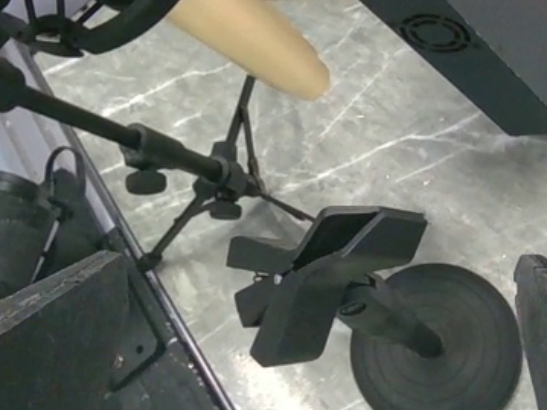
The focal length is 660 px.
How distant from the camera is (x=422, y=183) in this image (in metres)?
0.464

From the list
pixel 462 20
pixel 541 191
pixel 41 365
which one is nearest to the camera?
pixel 41 365

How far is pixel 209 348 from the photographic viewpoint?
493 mm

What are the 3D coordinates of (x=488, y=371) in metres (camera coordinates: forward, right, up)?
(0.396, 0.132, -0.102)

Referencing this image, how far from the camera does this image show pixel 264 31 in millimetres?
315

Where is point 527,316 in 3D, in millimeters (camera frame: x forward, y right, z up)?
(134, 53, -23)

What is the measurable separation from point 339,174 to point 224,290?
4.79 inches

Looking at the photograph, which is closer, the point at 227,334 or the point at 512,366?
the point at 512,366

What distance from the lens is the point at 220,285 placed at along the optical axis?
0.506 meters

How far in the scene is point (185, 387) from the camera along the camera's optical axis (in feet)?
1.604

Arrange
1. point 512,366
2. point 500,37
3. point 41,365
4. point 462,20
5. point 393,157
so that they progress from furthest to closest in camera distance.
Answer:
1. point 393,157
2. point 512,366
3. point 500,37
4. point 462,20
5. point 41,365

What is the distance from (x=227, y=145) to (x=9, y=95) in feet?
0.614

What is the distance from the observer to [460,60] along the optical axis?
1.151 ft

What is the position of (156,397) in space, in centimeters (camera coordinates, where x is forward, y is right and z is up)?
(49.6, -8.3, -13.9)

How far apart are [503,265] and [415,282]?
5.9cm

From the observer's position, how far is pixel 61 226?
511 mm

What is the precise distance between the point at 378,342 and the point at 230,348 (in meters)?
0.115

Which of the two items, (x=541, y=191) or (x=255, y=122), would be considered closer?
(x=541, y=191)

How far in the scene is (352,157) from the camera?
0.494 metres

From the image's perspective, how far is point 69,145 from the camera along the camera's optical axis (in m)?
0.616

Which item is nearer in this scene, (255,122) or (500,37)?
(500,37)

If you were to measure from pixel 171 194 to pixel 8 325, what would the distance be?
449mm

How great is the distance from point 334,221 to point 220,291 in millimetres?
301
